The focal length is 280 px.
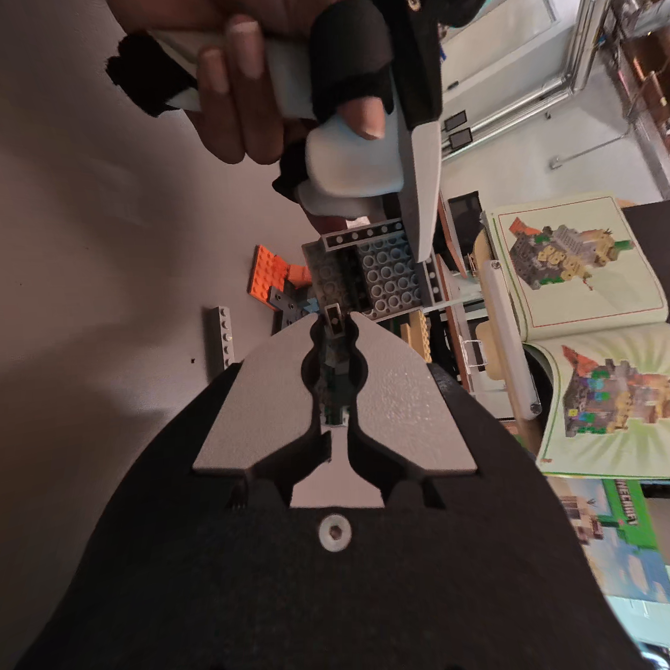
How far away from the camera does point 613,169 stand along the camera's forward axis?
3.627 meters

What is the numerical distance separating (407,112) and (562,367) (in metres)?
0.325

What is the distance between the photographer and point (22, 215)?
114mm

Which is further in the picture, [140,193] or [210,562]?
[140,193]

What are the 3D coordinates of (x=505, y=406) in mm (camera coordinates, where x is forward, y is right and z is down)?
(4054, 2453, 1024)

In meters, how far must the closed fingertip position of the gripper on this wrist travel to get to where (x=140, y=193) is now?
0.131

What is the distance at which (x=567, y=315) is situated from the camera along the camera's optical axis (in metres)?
0.357

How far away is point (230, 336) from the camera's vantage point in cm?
17.6

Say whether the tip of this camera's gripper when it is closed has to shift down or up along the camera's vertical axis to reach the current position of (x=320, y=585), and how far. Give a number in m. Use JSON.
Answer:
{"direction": "down", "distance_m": 0.047}

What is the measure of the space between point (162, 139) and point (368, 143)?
5.67 inches

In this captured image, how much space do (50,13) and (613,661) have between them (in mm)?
290

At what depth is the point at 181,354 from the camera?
0.157 meters

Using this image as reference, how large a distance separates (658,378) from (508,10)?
6060 millimetres

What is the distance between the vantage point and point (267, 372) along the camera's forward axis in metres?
0.091

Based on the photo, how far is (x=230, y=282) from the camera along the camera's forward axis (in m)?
0.200

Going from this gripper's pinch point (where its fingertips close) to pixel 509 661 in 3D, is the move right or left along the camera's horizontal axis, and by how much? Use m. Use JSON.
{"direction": "right", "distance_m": 0.023}

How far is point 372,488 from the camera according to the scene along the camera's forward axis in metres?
0.308

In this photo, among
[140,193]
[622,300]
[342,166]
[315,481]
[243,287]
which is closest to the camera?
[342,166]

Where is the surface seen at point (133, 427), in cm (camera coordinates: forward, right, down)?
(13.0, -9.4, 4.3)

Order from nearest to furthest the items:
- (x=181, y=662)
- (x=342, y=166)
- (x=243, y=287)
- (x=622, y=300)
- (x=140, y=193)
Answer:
1. (x=181, y=662)
2. (x=342, y=166)
3. (x=140, y=193)
4. (x=243, y=287)
5. (x=622, y=300)

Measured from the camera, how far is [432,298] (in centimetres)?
14.3

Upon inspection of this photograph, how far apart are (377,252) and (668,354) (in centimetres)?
40.9

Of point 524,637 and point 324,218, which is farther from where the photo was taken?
point 324,218

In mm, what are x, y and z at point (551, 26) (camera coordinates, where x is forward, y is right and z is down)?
(3498, 2699, -3841)

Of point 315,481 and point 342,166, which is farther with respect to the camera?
point 315,481

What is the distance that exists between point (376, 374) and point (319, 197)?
111 millimetres

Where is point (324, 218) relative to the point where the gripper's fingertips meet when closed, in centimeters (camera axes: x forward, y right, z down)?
(1.5, -0.6, -5.7)
